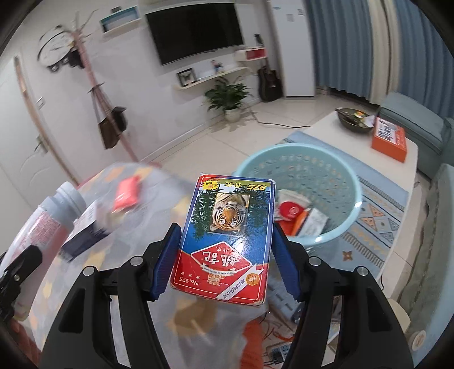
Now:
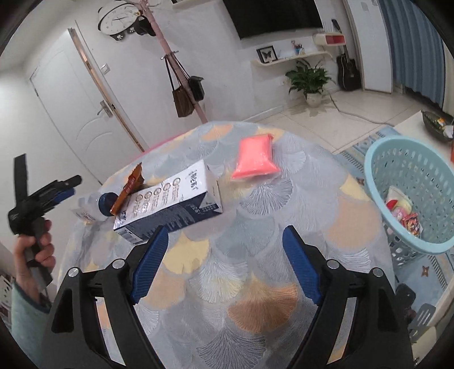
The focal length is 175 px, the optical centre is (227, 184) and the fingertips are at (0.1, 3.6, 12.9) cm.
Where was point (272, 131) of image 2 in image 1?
[144, 170]
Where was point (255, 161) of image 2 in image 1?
[123, 197]
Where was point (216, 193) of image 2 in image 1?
[104, 222]
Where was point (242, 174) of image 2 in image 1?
[117, 208]
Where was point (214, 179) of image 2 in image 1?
[104, 212]
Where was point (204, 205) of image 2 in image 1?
[96, 231]
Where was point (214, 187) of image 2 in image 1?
[104, 218]
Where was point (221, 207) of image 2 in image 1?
[107, 231]
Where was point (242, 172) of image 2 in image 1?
[116, 206]
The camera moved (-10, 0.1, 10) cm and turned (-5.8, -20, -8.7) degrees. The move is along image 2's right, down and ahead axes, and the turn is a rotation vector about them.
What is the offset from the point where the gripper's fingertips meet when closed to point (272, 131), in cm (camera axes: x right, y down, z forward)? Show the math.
Same point in image 1: (144, 170)
Lens distortion: too large to triangulate
Depth by eye ≈ 23.8 cm
Right of the camera ≈ 6.5 cm
Down from the camera ≈ -7.6 cm
Offset = (right, down, depth) − fingertips = (6.5, -7.6, 23.8) − (0.1, 3.6, 12.9) = (6.4, -11.2, 10.9) cm
Between the fingers? no
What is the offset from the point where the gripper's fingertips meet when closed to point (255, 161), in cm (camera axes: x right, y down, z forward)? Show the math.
Same point in image 1: (123, 197)
Lens distortion: too large to triangulate
Depth by eye ≈ 18.5 cm
Right of the camera = (x − centre x) × depth ÷ focal length = (255 − 227) × 18.5 ÷ 175 = 3.0 cm
Down from the camera = (y − centre y) × depth ÷ focal length = (161 − 184) × 18.5 ÷ 175 = -2.4 cm
Offset = (right, down, depth) − fingertips = (3.0, -2.4, 18.5) − (0.1, 3.6, 12.9) = (2.9, -6.0, 5.6) cm
Between the fingers? no
